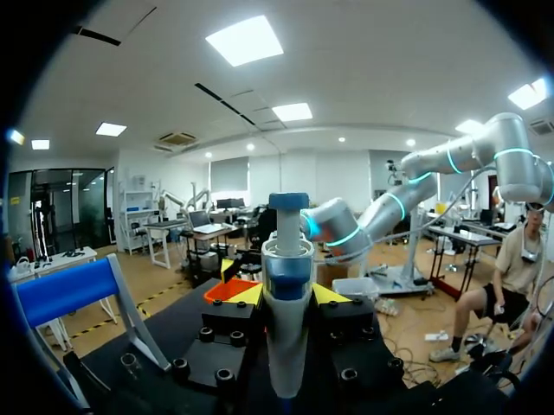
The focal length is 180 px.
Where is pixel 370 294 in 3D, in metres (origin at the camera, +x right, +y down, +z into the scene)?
(0.771, 0.712, 1.434)

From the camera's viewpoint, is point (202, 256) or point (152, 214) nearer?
point (202, 256)

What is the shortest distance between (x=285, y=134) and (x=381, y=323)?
12.526 ft

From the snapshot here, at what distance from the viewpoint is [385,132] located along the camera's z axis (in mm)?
3241

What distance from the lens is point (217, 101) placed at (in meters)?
2.22

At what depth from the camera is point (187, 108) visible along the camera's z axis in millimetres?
2224

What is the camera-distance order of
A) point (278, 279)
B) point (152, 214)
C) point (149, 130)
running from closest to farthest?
point (278, 279)
point (149, 130)
point (152, 214)

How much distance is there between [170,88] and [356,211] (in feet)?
16.73

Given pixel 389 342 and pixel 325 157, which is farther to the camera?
pixel 325 157

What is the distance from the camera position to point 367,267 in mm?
2567

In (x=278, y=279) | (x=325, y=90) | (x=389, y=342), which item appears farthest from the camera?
(x=325, y=90)

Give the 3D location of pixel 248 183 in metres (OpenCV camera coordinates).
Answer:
(-1.182, -1.033, 5.736)

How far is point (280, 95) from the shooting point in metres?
2.25

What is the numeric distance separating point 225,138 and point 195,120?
1.24 m

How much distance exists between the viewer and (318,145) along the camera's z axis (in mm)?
4736

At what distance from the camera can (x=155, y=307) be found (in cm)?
146.1

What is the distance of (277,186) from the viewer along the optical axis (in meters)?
5.51

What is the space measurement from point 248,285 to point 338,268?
1.78 m

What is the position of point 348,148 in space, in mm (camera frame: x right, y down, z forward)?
(1792, -1947, 4815)

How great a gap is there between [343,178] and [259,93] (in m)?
3.53

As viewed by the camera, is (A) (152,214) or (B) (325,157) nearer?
(A) (152,214)

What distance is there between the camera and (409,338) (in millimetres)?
1000

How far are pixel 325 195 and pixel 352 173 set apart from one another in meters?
1.03
